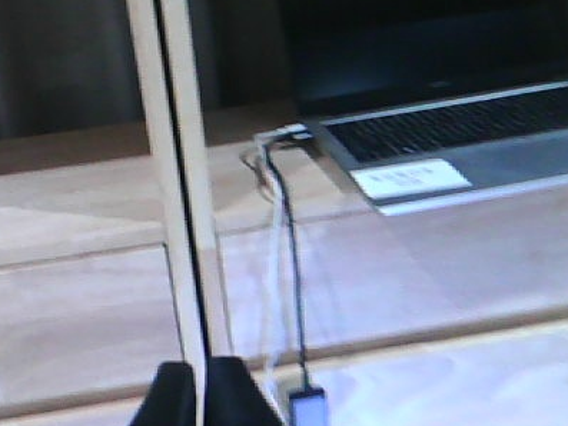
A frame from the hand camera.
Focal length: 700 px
Could you estimate how far the surface at (312, 230) is from the camera? -> 61.4 cm.
What's the distance to the surface at (193, 19) from the camera position? -> 86.0 cm.
Give me the depth of the surface at (239, 97). -> 91.7 cm.
How far into the scene is the surface at (159, 3), counting from the camera? -> 51.9 cm.
Give the depth of the surface at (342, 248) relative to the camera. -> 62.7 cm.
Work out how far the surface at (133, 375) is from the camera's viewpoint. -> 62.9 cm.
Please estimate how far the surface at (159, 3) lies from the surface at (133, 375). -> 32.4 cm.
The surface at (558, 207) — depth? -> 66.3 cm.
